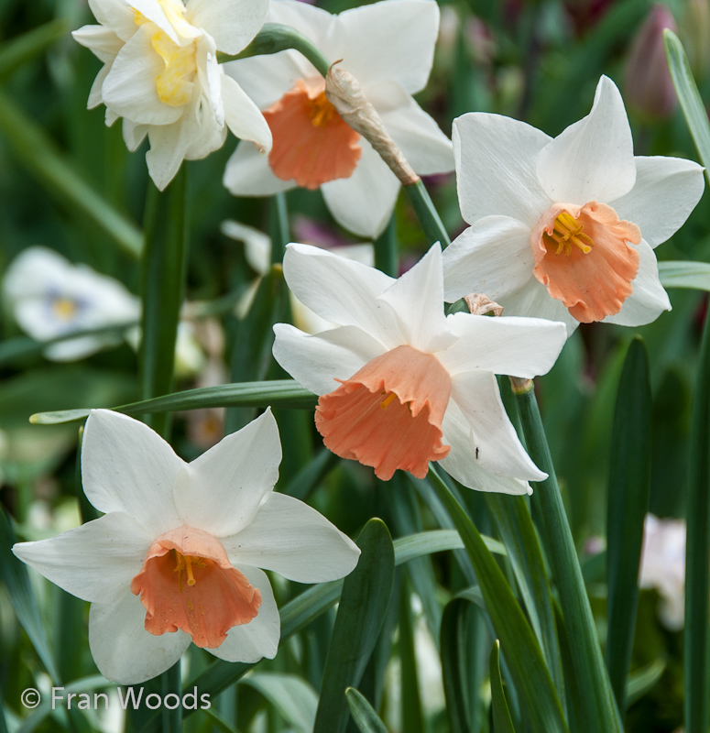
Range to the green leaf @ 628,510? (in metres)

around 0.388m

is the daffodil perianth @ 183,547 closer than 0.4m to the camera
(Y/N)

Y

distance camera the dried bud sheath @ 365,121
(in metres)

around 0.312m

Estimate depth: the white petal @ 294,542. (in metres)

around 0.317m

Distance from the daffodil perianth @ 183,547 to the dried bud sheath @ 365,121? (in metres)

around 0.116m

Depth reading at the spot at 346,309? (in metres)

around 0.297m

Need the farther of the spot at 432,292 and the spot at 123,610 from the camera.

the spot at 123,610

